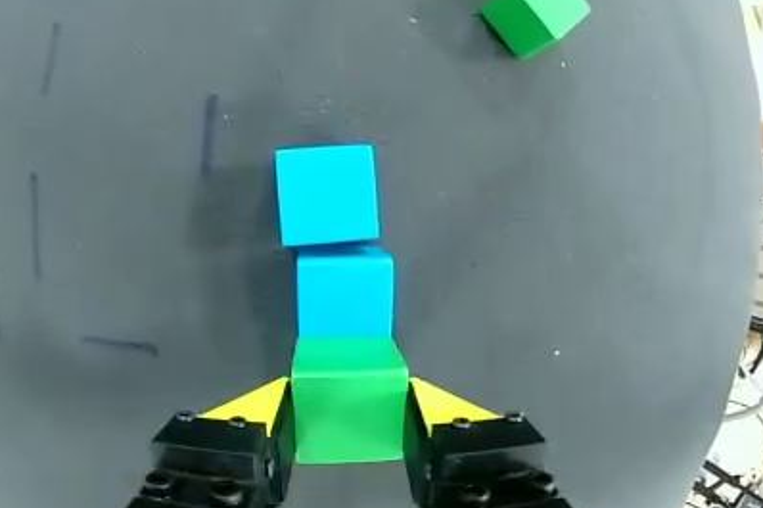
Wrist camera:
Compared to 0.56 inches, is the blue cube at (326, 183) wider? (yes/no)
Yes

